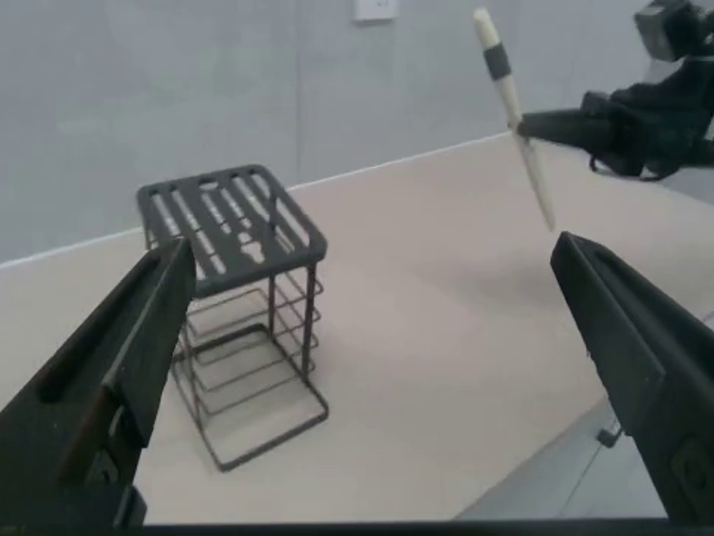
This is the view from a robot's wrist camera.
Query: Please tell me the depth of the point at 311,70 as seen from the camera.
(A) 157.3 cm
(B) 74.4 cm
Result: (B) 74.4 cm
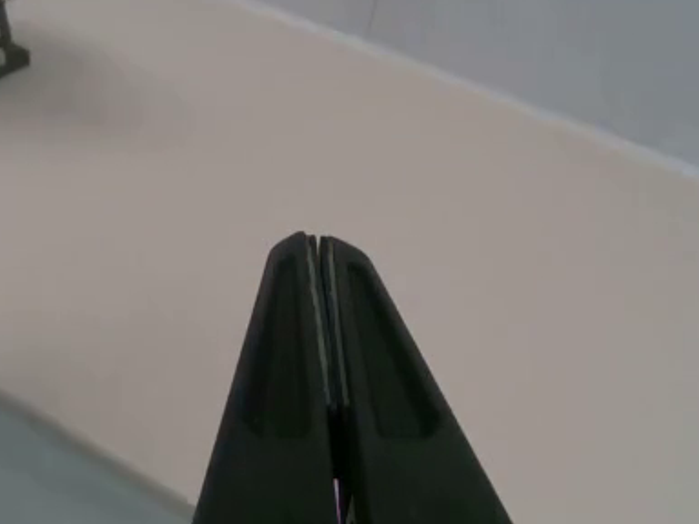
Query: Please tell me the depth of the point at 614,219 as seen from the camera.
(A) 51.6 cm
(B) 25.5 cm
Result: (A) 51.6 cm
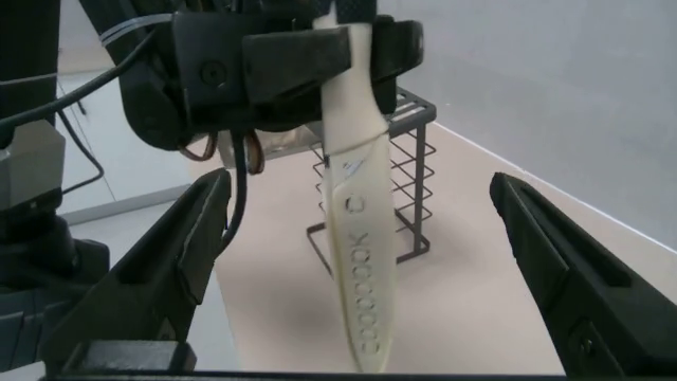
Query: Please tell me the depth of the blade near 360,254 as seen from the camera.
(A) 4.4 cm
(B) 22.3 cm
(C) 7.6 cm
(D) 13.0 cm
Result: (D) 13.0 cm
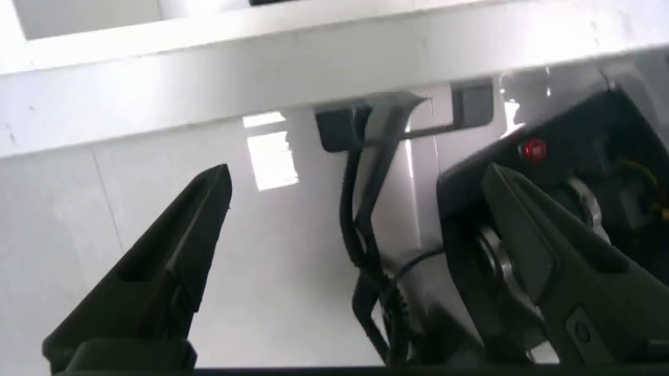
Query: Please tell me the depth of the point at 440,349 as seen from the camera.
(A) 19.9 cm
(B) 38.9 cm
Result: (B) 38.9 cm
